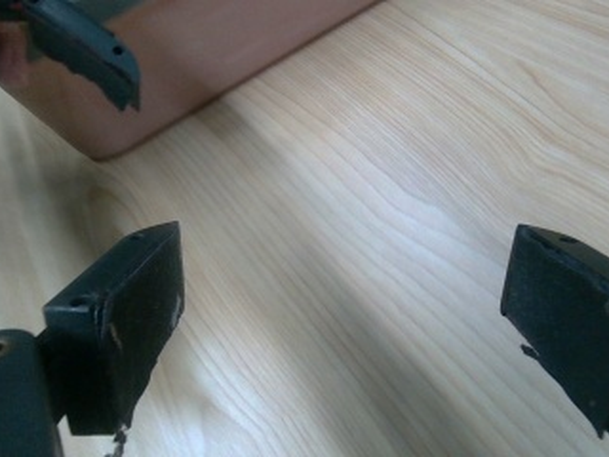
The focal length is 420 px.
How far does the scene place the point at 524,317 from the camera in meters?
0.091

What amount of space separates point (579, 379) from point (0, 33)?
0.194 meters

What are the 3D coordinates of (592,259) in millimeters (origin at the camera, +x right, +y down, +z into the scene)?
(54, 6, 77)

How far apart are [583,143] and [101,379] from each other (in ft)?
0.689

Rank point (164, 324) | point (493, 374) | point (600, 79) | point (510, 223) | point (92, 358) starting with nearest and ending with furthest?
point (92, 358) → point (164, 324) → point (493, 374) → point (510, 223) → point (600, 79)

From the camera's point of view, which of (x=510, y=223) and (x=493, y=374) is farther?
(x=510, y=223)

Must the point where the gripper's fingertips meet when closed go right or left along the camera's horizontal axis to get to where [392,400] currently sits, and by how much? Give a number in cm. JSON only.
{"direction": "right", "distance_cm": 2.4}

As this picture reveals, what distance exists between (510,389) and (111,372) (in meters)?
0.135

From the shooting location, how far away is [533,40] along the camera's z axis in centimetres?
22.5

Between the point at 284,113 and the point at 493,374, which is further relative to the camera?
the point at 284,113

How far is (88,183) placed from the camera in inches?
9.62

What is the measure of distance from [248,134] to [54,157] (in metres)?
0.132

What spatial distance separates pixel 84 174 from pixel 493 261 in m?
0.230

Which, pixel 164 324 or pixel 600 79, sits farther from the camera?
pixel 600 79

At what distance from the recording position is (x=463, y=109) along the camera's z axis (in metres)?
0.212

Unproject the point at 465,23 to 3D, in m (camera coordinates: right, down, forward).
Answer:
(0.095, -0.121, 0.243)

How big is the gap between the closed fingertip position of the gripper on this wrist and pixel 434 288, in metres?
0.075

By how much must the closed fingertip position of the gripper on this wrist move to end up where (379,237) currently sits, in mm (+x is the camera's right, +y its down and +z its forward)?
(26, -3, 74)

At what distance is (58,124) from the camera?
22.0 cm

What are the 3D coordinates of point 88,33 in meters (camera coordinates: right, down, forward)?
(-0.068, -0.062, 0.129)

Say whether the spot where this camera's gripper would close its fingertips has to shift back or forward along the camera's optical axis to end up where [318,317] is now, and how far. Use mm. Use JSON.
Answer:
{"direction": "forward", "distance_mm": 62}

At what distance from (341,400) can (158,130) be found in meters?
0.187

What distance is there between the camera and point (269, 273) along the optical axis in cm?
18.9

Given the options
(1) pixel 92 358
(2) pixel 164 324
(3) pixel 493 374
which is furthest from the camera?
(3) pixel 493 374

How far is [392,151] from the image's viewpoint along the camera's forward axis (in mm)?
208

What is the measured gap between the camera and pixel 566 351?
3.10 inches

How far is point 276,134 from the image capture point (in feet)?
0.759
